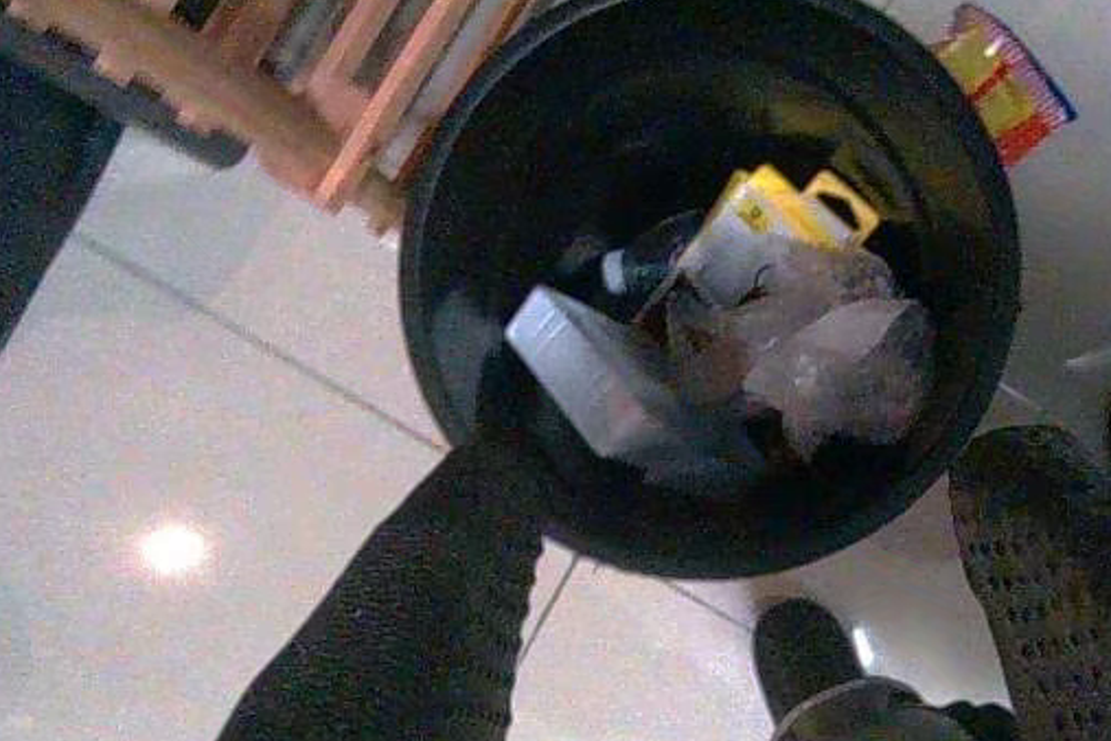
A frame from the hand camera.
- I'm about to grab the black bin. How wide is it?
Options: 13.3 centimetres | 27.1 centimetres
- 27.1 centimetres
